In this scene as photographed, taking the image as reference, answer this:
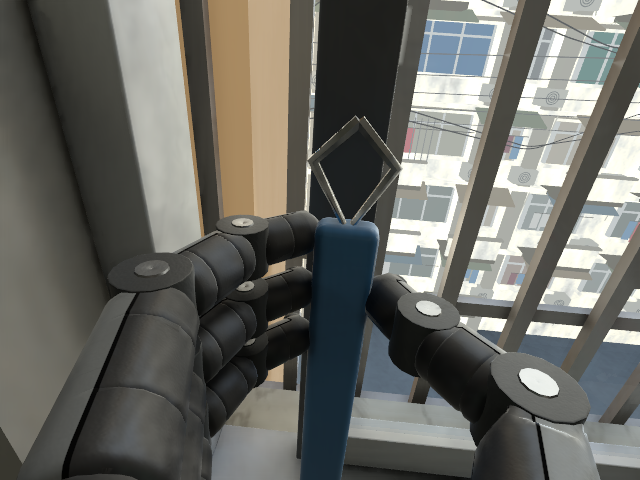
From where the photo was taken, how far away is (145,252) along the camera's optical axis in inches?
8.78

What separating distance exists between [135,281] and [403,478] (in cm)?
42.1

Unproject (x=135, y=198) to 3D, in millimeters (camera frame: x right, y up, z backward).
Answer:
(-110, 25, -205)

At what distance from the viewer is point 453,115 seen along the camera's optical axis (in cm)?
1122.2

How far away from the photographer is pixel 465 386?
0.09 metres

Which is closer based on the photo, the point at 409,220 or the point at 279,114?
the point at 279,114

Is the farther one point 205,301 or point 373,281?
point 373,281

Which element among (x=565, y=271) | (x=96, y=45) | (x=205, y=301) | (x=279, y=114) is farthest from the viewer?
(x=565, y=271)

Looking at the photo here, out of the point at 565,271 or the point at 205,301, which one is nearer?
the point at 205,301

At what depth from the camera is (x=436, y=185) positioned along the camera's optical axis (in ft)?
41.01

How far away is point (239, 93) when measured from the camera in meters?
0.38

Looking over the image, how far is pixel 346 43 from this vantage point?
196 millimetres

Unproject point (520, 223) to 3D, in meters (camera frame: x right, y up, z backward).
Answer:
(7.431, 0.612, -12.774)

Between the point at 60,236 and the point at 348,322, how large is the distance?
17.4 cm

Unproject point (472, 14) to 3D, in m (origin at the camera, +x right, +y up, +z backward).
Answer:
(4.120, 6.092, -9.311)

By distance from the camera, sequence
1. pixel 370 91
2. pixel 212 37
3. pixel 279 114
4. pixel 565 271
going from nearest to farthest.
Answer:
1. pixel 370 91
2. pixel 212 37
3. pixel 279 114
4. pixel 565 271

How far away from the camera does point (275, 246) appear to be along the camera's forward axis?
108 millimetres

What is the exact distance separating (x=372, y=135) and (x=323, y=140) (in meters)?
0.13

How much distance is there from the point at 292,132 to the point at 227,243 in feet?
1.01

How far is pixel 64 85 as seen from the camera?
0.18 meters

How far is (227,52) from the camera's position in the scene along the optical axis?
363 mm

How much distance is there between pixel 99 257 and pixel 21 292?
0.185 ft

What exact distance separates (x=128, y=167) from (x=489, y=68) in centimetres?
1287.6
